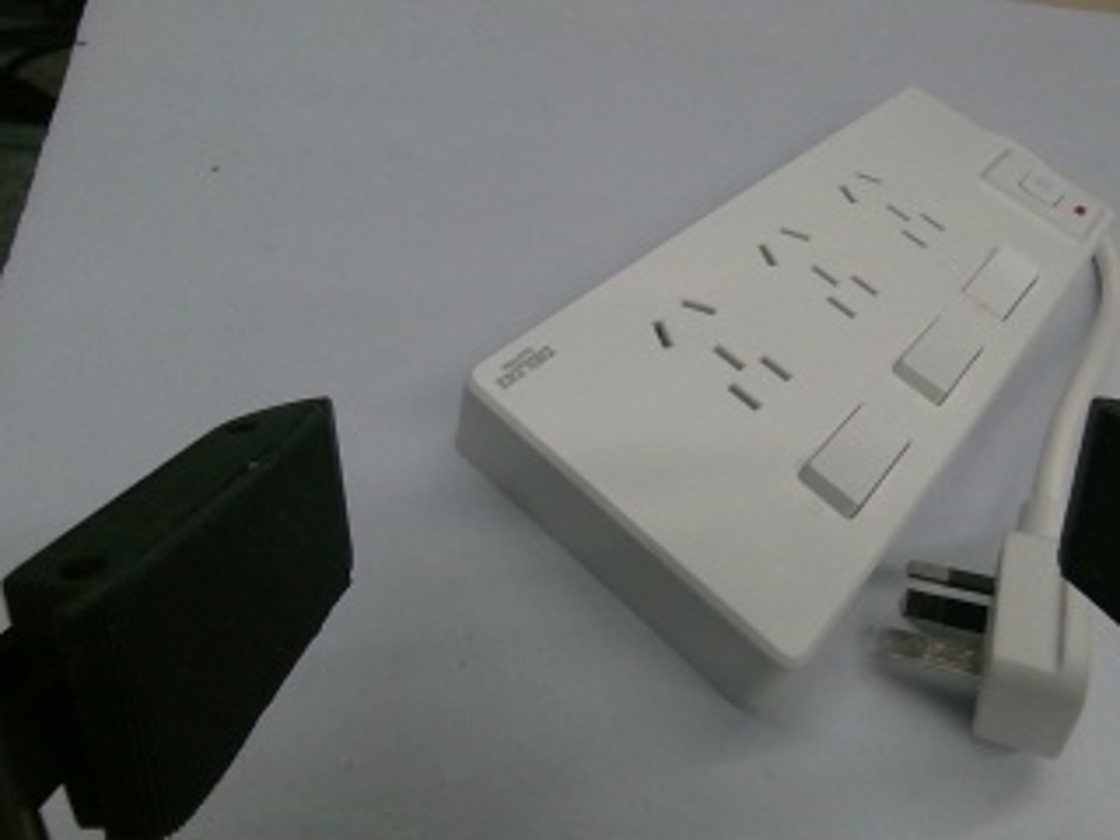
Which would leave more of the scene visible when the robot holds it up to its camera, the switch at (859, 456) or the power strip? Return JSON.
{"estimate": "the switch"}
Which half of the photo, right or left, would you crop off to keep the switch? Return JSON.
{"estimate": "left"}
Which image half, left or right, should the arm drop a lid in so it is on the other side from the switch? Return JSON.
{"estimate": "left"}
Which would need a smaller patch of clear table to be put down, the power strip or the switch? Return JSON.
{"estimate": "the switch"}
